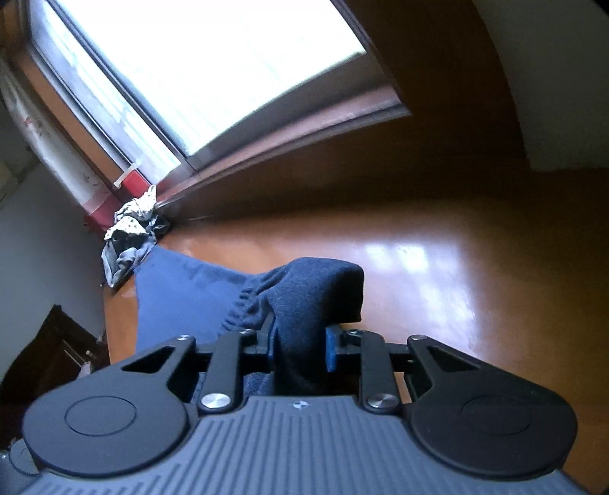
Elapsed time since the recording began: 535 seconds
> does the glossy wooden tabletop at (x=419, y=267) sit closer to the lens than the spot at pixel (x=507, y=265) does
no
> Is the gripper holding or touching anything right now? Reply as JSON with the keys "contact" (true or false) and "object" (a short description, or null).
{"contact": true, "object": "dark blue fabric"}
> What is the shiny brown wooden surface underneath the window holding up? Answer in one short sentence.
Dark blue fabric and a crumpled pile of cloth are lying on the wooden surface.
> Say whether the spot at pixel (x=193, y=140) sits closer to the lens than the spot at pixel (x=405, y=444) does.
no
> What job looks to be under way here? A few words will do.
Handling or folding cloth
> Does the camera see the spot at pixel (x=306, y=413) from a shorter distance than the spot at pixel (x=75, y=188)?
yes
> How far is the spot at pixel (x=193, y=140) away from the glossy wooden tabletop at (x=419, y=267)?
Somewhere around 69.9 cm.
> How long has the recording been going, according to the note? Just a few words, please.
535 seconds
